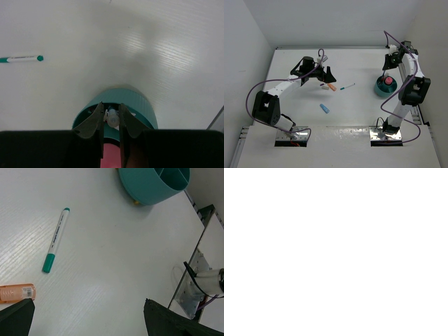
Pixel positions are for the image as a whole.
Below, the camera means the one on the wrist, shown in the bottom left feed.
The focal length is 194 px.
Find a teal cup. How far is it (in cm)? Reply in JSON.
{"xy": [153, 178], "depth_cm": 36.5}
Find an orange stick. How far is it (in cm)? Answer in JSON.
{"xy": [1, 294], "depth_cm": 26.3}
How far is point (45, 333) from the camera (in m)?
0.30
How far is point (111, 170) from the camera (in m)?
0.42
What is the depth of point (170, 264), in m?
0.50
